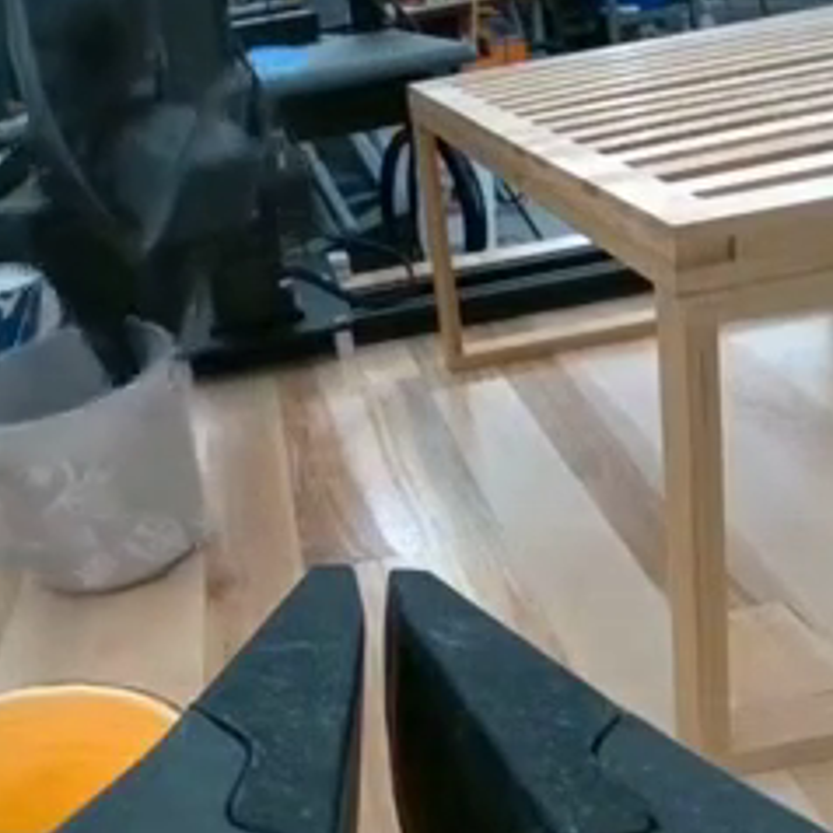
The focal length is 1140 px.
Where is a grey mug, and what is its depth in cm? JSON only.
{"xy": [71, 470], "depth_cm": 47.6}
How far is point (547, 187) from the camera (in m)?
0.38
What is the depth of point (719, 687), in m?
0.33
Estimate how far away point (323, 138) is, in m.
1.11
